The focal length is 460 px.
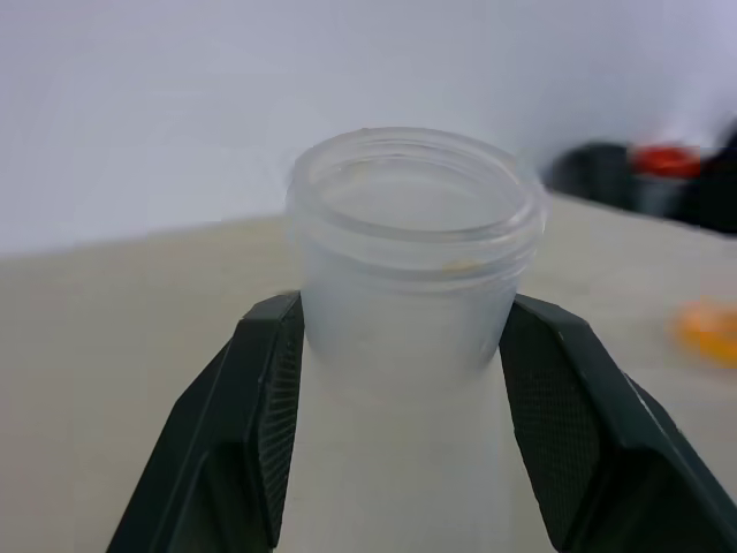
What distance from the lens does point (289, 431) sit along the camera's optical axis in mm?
76

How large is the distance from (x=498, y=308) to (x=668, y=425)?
0.03 m

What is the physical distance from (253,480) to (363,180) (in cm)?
5.9

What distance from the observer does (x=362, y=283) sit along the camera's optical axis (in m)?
0.08

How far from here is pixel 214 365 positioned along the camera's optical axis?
6.8cm

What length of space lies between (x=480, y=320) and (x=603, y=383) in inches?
0.98

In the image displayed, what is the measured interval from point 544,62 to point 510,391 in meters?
0.87

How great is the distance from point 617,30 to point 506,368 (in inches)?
38.10

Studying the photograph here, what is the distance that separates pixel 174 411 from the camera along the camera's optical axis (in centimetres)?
6.2

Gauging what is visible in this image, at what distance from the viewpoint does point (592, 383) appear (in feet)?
0.21

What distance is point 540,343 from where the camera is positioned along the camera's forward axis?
75 millimetres

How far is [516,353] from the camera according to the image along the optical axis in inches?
3.28

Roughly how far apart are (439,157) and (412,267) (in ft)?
0.14

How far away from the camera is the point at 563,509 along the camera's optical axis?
6.8 centimetres

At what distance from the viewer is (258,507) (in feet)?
0.21

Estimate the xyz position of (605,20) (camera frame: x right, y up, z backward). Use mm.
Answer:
(426, 465, -806)

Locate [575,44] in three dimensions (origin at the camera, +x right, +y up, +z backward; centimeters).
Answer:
(37.1, 42.1, -80.6)

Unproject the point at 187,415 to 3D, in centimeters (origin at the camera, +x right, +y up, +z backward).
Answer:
(-2.5, -1.9, -6.2)
